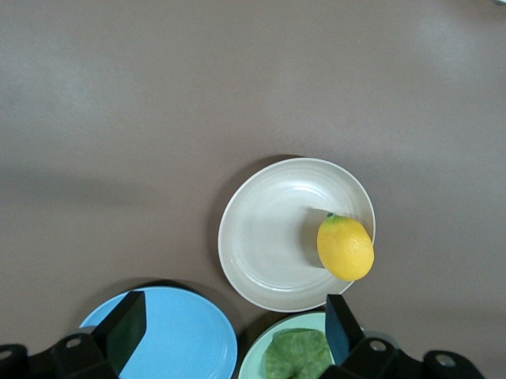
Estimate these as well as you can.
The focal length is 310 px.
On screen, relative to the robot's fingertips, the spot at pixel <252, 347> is lower.
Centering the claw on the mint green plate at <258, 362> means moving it 1 cm to the right and 19 cm down.
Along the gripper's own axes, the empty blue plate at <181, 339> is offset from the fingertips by 9 cm to the left, 15 cm down and 22 cm forward.
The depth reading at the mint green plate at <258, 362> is 41 cm.
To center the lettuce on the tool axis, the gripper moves 7 cm to the right and 18 cm down.
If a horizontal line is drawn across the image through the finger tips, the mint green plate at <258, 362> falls below it.
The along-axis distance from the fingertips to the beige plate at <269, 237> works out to 22 cm.
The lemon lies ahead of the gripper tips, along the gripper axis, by 18 cm.
